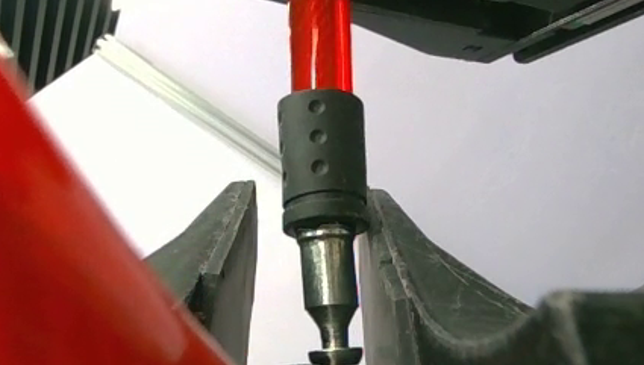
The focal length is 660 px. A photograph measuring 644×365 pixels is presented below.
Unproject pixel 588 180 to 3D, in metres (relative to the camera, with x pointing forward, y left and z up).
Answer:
(0.923, -0.373, 0.004)

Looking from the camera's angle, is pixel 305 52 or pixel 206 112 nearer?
pixel 305 52

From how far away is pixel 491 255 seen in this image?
3.553 ft

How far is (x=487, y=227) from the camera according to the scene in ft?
3.452

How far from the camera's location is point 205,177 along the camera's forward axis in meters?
1.082

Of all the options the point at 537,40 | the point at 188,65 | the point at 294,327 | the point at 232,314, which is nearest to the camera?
the point at 232,314

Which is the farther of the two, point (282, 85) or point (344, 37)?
point (282, 85)

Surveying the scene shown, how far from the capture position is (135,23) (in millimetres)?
1103

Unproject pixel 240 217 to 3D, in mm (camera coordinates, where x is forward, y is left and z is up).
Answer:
(122, 15, -6)

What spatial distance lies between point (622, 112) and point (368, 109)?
357 millimetres

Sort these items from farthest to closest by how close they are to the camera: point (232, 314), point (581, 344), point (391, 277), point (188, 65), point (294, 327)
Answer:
point (188, 65) > point (294, 327) > point (232, 314) > point (391, 277) > point (581, 344)

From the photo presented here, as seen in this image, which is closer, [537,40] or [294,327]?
[537,40]

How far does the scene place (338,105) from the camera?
4.78 inches

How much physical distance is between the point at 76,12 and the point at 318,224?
352.4cm

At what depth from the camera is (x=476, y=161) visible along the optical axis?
983 millimetres

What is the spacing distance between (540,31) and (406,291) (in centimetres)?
10.1

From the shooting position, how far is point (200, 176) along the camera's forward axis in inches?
42.56

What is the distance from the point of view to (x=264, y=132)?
3.704 feet

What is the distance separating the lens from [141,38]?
1115 mm

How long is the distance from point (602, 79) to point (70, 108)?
80.3cm

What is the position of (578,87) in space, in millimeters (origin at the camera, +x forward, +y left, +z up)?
(844, -333, 125)

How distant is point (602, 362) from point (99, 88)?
3.781ft

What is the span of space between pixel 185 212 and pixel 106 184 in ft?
0.421
